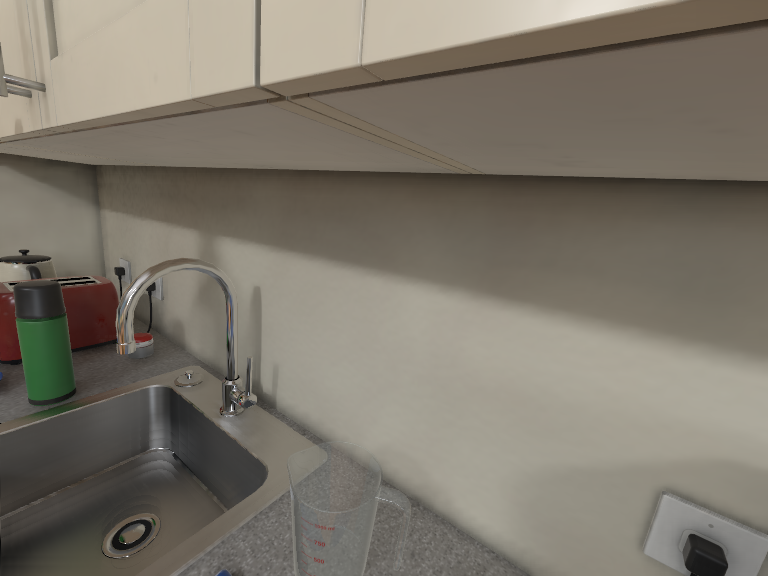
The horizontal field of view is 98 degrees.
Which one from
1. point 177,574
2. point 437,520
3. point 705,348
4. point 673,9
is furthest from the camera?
point 437,520

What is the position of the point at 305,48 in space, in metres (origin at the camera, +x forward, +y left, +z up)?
(0.156, 0.037, 0.112)

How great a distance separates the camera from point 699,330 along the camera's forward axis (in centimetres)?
33.7

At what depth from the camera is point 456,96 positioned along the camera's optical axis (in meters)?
0.161

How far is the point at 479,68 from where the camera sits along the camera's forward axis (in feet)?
0.431

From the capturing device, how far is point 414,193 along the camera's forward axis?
19.83 inches

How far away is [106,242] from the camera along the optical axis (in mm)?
1327

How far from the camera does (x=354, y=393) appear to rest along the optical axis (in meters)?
0.633

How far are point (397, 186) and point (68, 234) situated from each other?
1427 millimetres

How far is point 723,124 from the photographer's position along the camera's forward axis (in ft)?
0.533

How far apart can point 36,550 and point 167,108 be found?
0.836 metres

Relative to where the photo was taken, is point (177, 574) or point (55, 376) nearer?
point (177, 574)

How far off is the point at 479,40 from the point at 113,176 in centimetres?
150.8

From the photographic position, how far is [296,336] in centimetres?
71.2

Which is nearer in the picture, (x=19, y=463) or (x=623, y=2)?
(x=623, y=2)

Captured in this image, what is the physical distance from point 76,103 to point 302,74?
35.1 cm

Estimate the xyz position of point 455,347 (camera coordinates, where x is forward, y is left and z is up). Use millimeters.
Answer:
(498, -107, -89)

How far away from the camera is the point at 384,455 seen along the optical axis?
1.998ft

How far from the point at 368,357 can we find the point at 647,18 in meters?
0.556

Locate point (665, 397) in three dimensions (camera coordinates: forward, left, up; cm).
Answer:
(36.0, -30.4, -11.8)

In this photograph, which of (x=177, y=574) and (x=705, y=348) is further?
(x=177, y=574)

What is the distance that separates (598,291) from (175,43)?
0.450 m

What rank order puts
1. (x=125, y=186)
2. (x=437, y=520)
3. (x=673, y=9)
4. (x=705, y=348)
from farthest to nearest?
1. (x=125, y=186)
2. (x=437, y=520)
3. (x=705, y=348)
4. (x=673, y=9)
